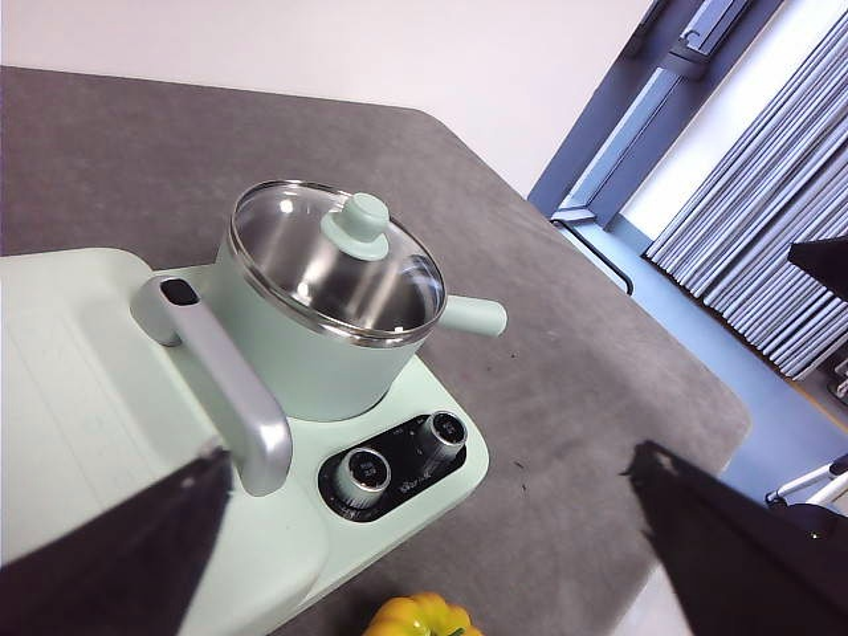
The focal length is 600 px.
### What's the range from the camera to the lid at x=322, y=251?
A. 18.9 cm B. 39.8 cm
B

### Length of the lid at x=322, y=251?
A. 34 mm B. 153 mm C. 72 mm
B

